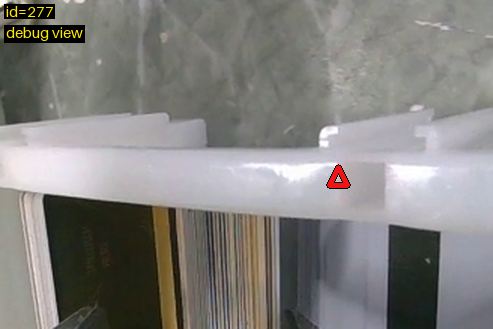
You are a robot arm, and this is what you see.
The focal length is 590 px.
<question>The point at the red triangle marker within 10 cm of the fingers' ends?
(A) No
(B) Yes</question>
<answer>(B) Yes</answer>
